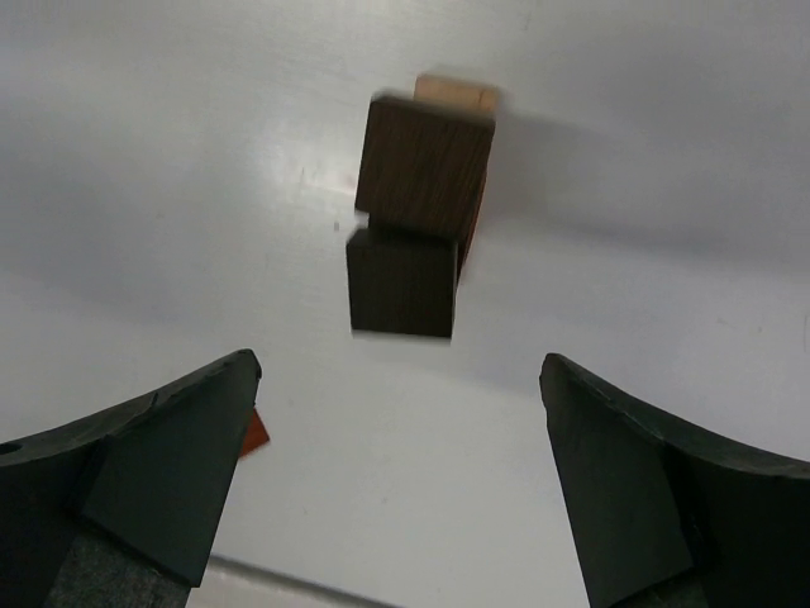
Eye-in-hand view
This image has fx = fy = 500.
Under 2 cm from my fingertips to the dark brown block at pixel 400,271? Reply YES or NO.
NO

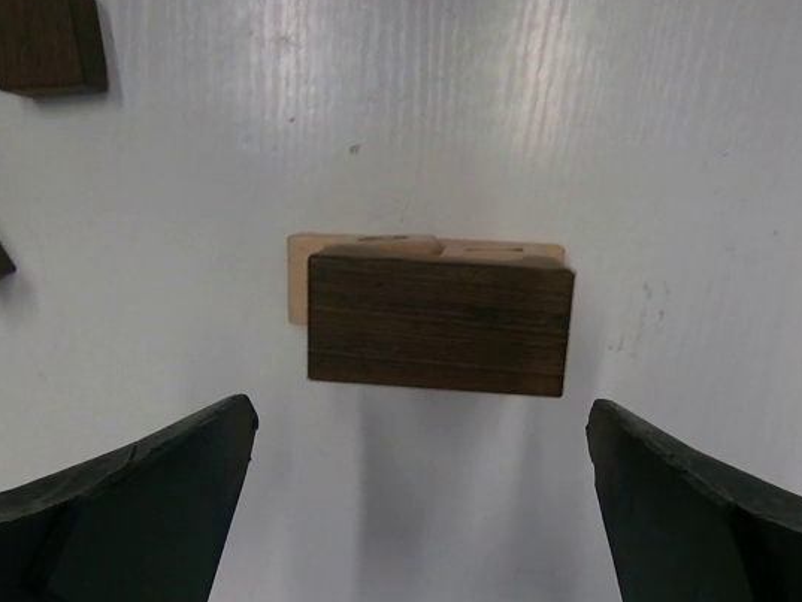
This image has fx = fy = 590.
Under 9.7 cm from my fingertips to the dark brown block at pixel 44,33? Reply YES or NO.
NO

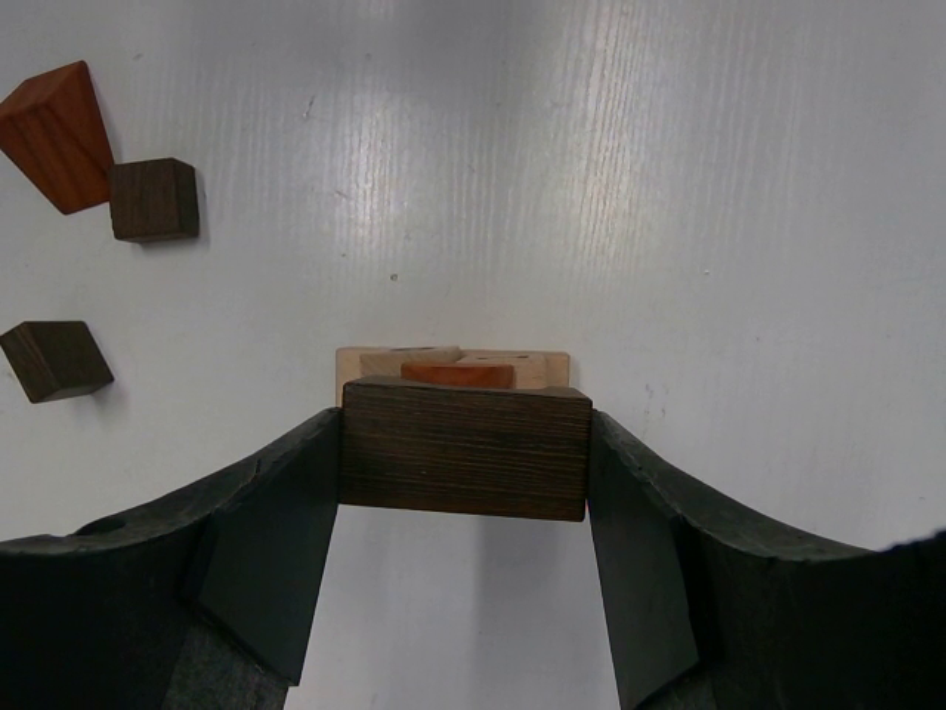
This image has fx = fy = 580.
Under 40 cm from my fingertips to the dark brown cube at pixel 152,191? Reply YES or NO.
YES

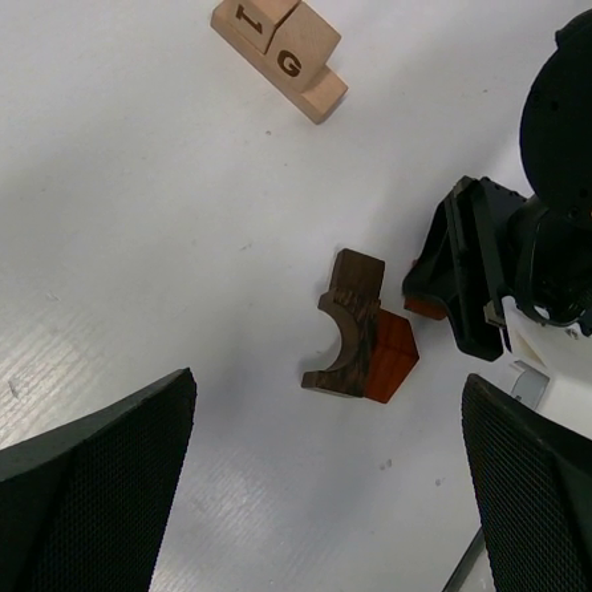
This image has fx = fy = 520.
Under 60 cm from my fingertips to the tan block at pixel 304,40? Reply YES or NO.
YES

